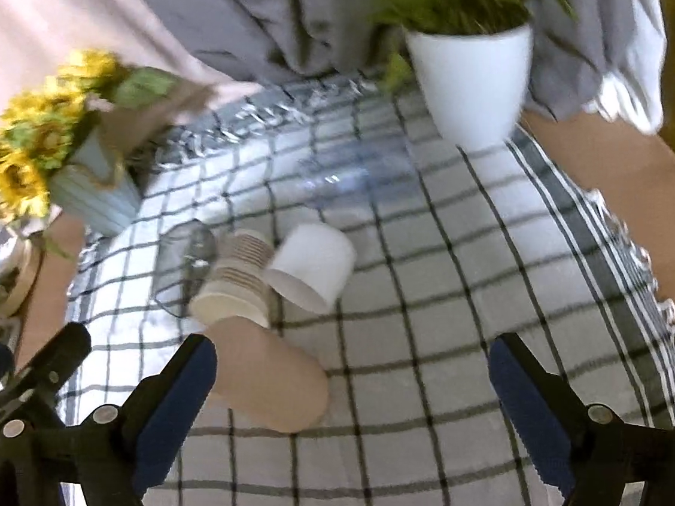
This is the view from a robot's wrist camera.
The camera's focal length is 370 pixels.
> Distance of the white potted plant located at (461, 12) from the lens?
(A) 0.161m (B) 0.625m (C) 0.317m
C
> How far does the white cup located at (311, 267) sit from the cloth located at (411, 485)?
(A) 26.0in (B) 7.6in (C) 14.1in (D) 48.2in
B
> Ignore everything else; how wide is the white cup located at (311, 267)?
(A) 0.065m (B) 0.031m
A
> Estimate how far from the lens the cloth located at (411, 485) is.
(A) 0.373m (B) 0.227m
B
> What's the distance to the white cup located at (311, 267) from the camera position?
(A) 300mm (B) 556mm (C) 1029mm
A
